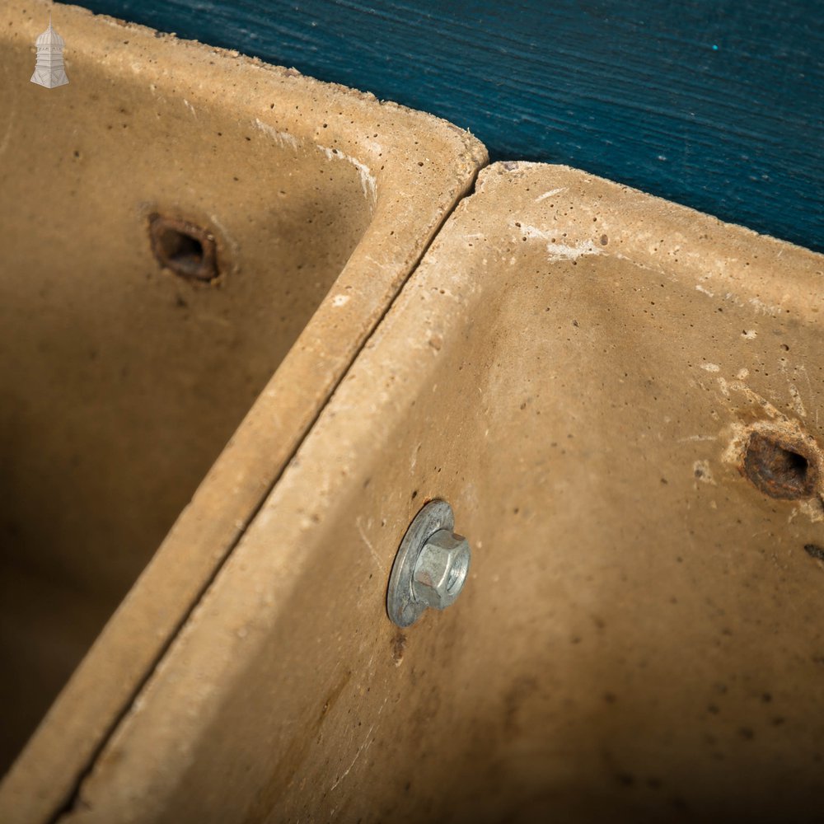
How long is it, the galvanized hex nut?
18 millimeters
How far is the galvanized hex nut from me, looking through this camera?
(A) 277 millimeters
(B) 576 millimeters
(A) 277 millimeters
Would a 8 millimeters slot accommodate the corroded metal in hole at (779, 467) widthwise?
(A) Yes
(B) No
(B) No
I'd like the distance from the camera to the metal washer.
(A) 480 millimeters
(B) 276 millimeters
(B) 276 millimeters
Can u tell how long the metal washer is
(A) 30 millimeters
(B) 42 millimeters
(A) 30 millimeters
